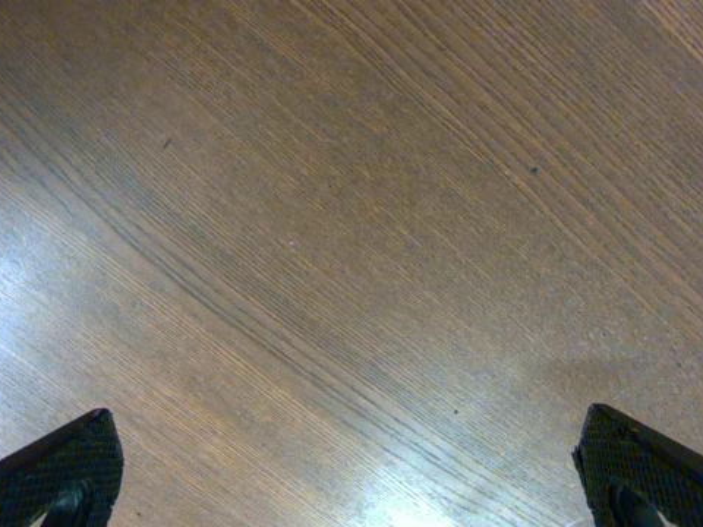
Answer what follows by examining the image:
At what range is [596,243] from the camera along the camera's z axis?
257 mm

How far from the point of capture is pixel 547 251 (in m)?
0.26

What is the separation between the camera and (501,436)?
287mm

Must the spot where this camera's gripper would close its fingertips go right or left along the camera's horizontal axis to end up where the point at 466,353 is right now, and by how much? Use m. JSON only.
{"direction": "right", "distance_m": 0.067}

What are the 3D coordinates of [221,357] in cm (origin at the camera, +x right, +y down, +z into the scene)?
(-7.8, 5.7, 28.8)

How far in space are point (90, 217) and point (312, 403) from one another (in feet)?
0.56

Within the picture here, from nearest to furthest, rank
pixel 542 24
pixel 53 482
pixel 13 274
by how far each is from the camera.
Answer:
pixel 53 482 < pixel 542 24 < pixel 13 274

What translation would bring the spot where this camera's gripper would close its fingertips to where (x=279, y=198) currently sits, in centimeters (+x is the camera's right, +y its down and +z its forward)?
(-4.0, -7.0, 16.8)

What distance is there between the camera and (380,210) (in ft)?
0.85

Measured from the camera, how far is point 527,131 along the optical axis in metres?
0.25

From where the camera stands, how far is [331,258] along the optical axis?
26.9cm

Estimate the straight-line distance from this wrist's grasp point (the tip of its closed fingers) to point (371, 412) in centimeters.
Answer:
20.3

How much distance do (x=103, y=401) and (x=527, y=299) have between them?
10.53 inches

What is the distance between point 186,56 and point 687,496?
0.27 meters

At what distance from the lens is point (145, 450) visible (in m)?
0.31

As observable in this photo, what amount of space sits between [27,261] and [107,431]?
24.2cm

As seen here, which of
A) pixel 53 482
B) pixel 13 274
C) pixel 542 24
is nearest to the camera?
pixel 53 482

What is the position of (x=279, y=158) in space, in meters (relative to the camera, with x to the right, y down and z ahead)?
(-0.039, -0.057, 0.258)

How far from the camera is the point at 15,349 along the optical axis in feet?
0.97

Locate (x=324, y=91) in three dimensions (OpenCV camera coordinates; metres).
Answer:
(-0.014, -0.090, 0.248)

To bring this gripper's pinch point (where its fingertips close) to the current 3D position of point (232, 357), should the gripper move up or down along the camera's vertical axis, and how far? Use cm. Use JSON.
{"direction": "down", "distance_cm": 2.3}

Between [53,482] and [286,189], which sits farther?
[286,189]

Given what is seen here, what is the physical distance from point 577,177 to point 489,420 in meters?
0.15

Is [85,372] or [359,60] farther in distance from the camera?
[85,372]

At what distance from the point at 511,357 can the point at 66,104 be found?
0.29 metres

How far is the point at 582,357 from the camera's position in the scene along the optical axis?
272mm

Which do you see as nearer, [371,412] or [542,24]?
[542,24]
